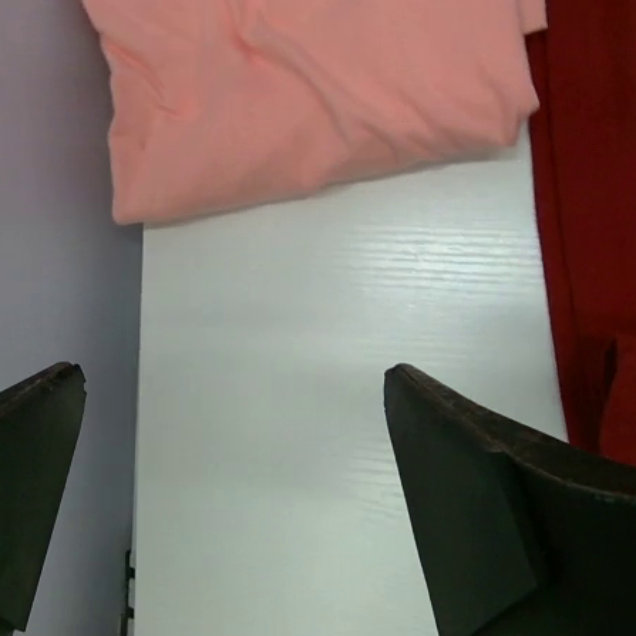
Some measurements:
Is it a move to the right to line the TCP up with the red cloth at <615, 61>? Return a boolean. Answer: True
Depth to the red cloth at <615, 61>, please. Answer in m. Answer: 0.257 m
